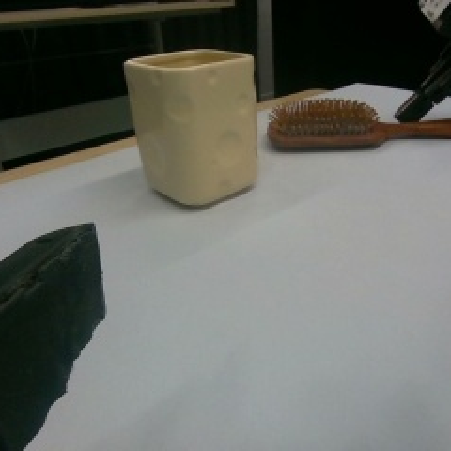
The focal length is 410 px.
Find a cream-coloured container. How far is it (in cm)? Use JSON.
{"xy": [190, 85], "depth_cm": 28.4}
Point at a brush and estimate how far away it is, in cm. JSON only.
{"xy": [316, 123], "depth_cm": 43.3}
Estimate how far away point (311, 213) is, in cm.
32.5
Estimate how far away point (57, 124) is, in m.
1.640
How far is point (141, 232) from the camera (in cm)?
30.9
